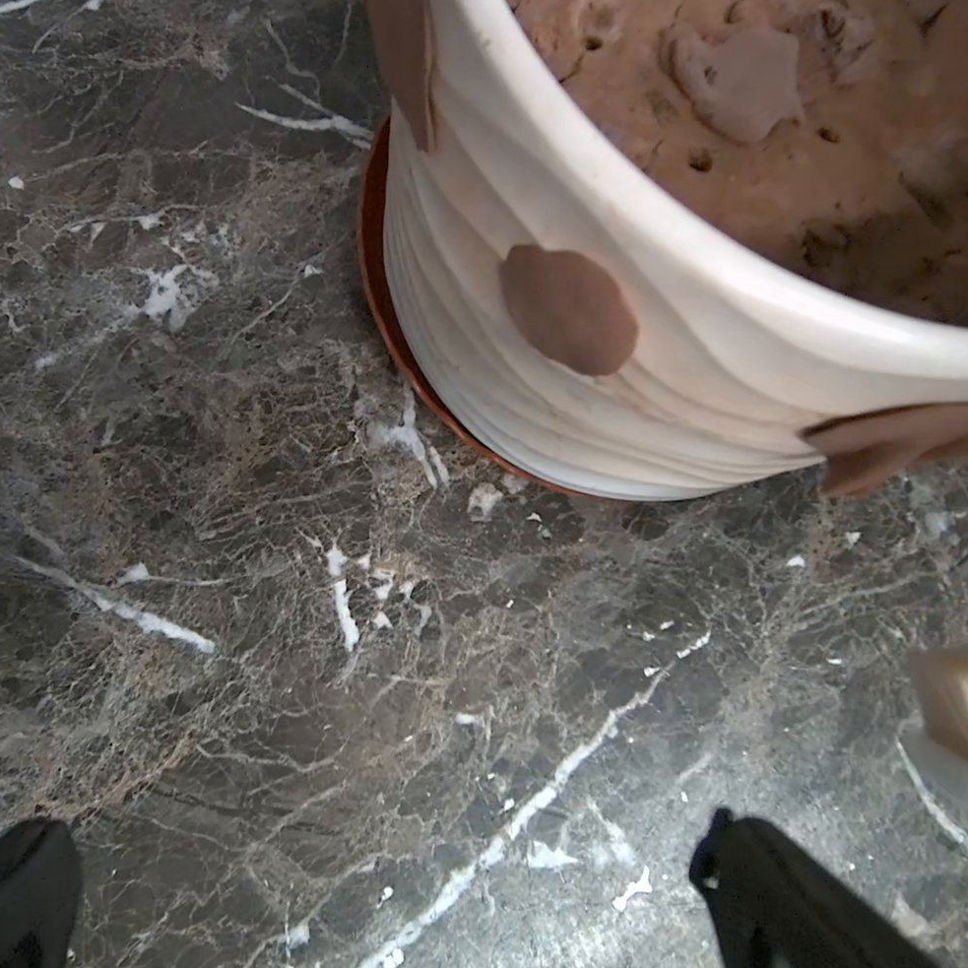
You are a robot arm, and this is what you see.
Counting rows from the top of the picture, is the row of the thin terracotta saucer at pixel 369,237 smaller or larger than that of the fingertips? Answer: Smaller.
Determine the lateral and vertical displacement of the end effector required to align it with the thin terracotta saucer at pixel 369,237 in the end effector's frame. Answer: Left by 0.3in; up by 1.8in.
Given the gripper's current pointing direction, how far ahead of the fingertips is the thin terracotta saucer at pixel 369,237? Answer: Roughly 8.9in.
